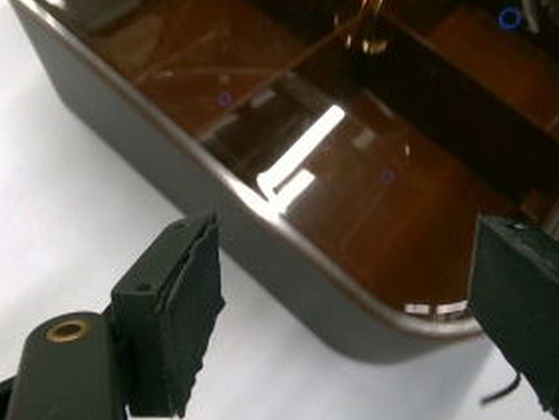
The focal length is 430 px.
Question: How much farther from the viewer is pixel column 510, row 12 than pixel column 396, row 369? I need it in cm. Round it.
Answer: Behind pixel column 396, row 369, at a greater camera distance, sits pixel column 510, row 12, by 9 cm.

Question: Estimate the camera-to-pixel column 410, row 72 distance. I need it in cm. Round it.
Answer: Pixel column 410, row 72 sits 23 cm from the camera.

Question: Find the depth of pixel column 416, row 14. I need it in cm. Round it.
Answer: From the lens, pixel column 416, row 14 is about 26 cm away.

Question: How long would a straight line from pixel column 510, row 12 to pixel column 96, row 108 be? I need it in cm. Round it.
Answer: The vector from pixel column 510, row 12 to pixel column 96, row 108 has a length of 26 cm.

